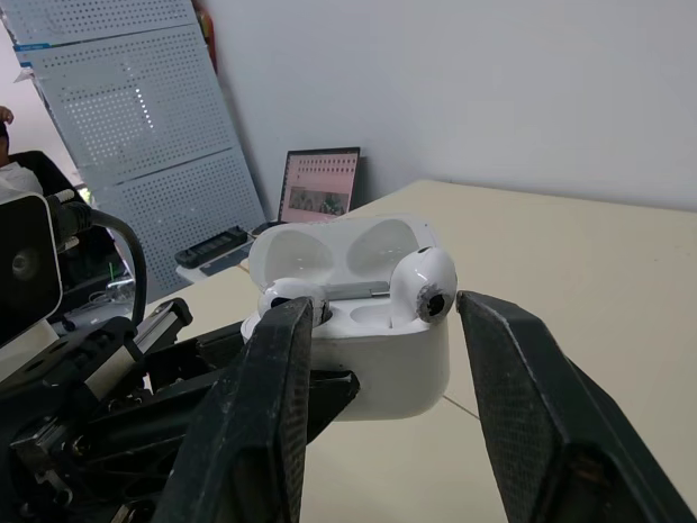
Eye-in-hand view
- Along the viewing direction, how far away is pixel 133,73?
- around 1150 mm
- Looking at this photo, what's the depth of the pegboard at 123,127?
- around 1164 mm
- Compute the depth of pixel 124,490 in camera coordinates.
- around 116 mm
- Is pixel 414,402 or is pixel 181,323 the farther one from the camera?
- pixel 181,323
